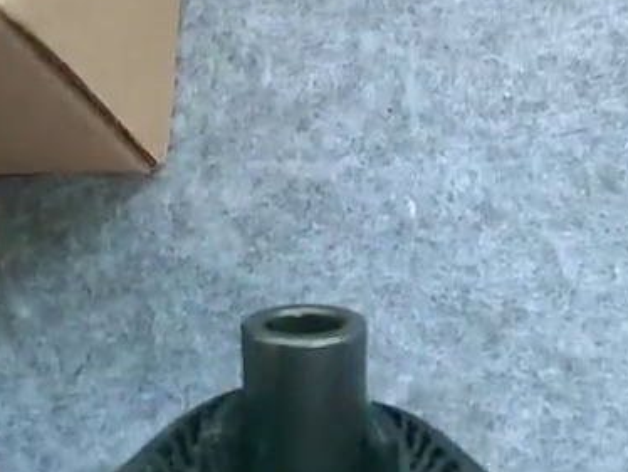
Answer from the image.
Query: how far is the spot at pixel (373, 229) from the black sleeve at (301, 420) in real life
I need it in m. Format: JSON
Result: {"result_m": 0.070}
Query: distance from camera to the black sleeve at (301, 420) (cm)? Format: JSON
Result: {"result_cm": 10.4}
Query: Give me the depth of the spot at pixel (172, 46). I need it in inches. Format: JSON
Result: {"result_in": 7.2}
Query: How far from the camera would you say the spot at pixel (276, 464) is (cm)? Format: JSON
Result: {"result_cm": 10.5}
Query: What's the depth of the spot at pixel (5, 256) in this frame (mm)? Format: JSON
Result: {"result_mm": 180}
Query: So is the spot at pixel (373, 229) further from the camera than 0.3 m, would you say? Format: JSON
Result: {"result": false}
